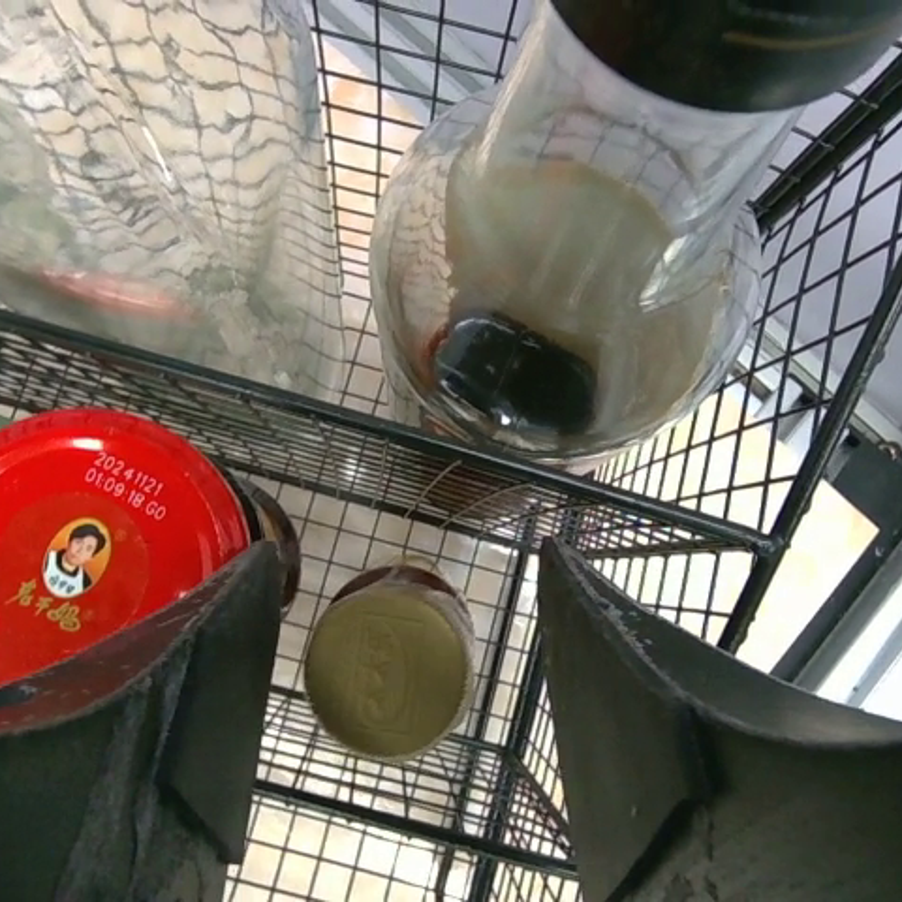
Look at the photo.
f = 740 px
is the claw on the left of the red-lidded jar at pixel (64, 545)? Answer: Nope.
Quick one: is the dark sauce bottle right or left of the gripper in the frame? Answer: Right.
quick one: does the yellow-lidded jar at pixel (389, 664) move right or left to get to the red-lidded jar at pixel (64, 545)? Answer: Left.
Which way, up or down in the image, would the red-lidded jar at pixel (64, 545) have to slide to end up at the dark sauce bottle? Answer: Up.
